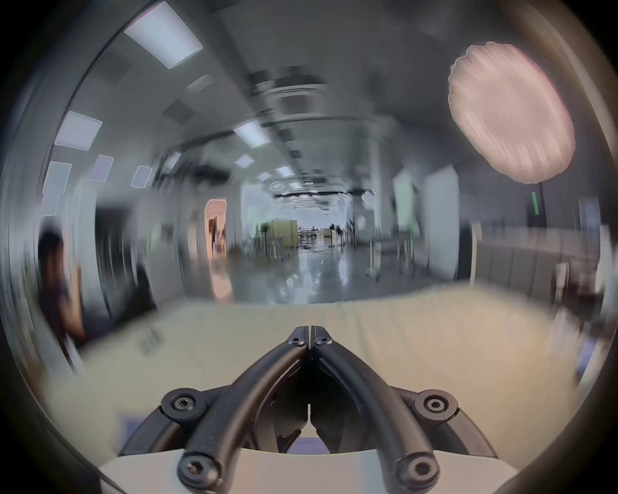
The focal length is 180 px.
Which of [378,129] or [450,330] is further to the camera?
[378,129]

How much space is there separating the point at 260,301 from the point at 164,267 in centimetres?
142.3

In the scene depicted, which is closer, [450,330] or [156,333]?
[450,330]

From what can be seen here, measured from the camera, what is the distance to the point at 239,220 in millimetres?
6489

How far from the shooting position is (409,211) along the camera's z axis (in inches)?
138.03

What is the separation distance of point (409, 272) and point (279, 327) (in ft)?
10.07

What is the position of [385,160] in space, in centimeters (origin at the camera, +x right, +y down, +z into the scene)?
(243.2, -281.0, 513.6)

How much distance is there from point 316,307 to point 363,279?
2.24 metres

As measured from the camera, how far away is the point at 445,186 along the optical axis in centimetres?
230.4

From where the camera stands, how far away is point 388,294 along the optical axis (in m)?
2.16

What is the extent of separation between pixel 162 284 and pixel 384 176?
609.3 cm

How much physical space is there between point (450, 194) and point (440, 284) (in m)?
1.39

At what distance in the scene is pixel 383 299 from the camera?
928 millimetres

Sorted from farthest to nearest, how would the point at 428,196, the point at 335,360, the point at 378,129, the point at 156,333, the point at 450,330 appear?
1. the point at 378,129
2. the point at 428,196
3. the point at 156,333
4. the point at 450,330
5. the point at 335,360

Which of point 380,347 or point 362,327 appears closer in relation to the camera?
point 380,347

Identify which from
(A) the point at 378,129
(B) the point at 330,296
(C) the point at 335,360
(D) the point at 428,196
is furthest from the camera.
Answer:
(A) the point at 378,129

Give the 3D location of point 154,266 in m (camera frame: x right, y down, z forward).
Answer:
(-1.971, 0.241, 1.787)

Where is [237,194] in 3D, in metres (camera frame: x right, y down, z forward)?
(-2.735, -2.031, 6.437)

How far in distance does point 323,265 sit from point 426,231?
2.48m

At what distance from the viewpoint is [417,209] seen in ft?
11.71

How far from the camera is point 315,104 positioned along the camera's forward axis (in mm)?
2713

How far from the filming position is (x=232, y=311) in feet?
3.06

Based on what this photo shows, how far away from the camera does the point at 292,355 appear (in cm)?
7.7
